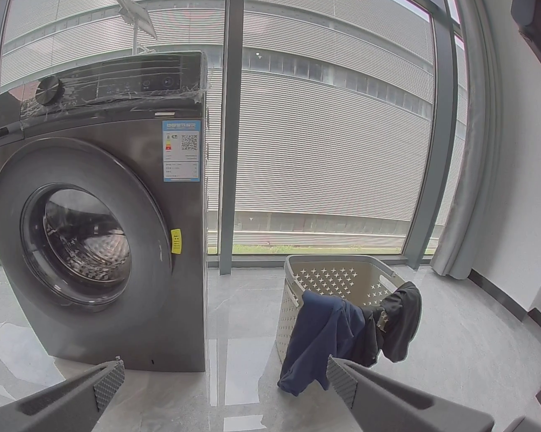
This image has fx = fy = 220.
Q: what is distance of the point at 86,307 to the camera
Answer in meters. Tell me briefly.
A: In this image, the depth of the point at 86,307 is roughly 0.387 meters.
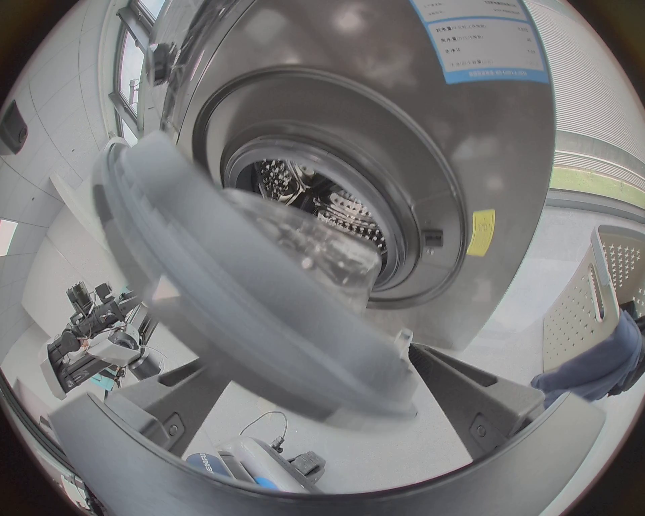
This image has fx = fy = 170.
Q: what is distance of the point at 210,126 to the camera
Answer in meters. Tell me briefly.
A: In this image, the depth of the point at 210,126 is roughly 0.157 meters.
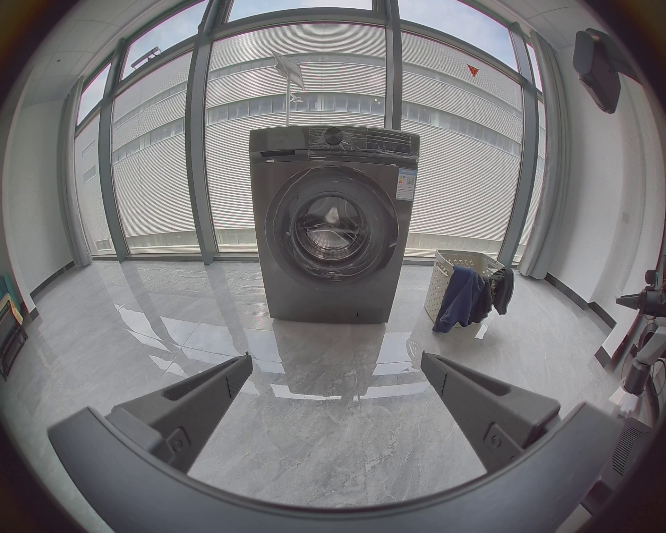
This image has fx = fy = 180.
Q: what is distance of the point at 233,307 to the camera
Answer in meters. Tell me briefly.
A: In this image, the depth of the point at 233,307 is roughly 0.946 meters.
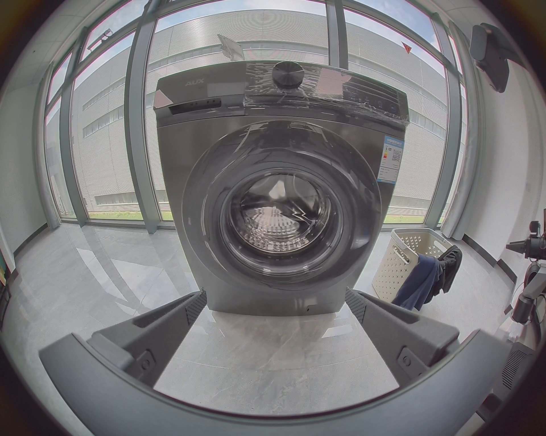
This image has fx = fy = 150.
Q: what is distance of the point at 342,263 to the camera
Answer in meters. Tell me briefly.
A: In this image, the depth of the point at 342,263 is roughly 0.378 meters.
